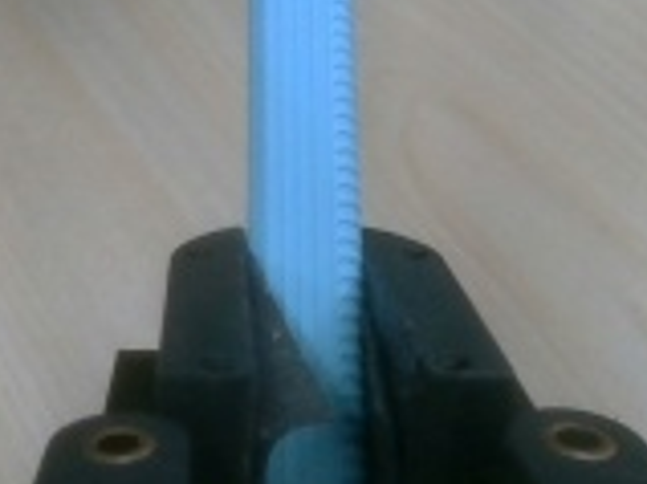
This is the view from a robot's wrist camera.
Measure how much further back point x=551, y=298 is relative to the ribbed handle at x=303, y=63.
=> Roughly 103 mm.
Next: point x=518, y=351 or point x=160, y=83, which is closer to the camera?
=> Point x=518, y=351.
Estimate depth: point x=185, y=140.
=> Roughly 202 mm.
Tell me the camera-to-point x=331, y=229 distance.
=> Roughly 85 mm.
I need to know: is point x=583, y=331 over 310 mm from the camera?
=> No.
